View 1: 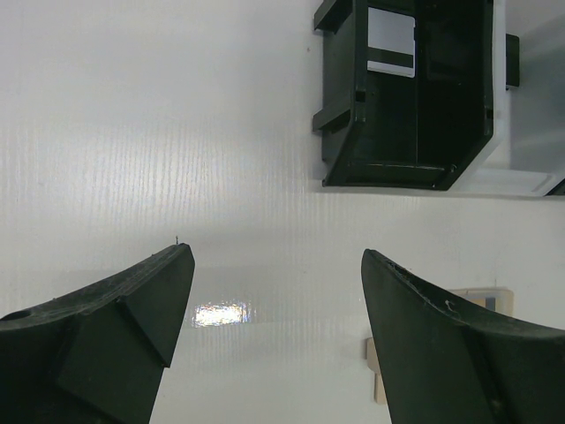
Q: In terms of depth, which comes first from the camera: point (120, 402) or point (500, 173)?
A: point (120, 402)
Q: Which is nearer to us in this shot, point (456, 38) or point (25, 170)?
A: point (25, 170)
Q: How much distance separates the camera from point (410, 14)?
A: 32 cm
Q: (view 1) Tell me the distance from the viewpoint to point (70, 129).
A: 25 cm
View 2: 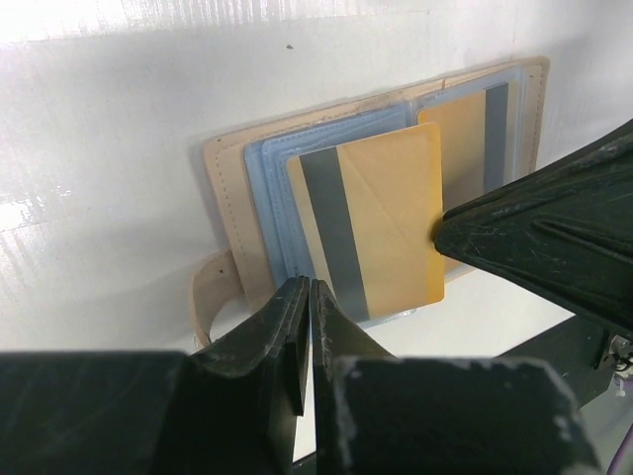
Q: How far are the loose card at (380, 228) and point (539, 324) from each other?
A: 20 cm
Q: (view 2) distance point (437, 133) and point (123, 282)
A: 12 cm
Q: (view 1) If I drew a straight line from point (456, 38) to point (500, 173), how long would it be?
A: 12 cm
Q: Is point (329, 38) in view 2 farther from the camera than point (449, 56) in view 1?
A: no
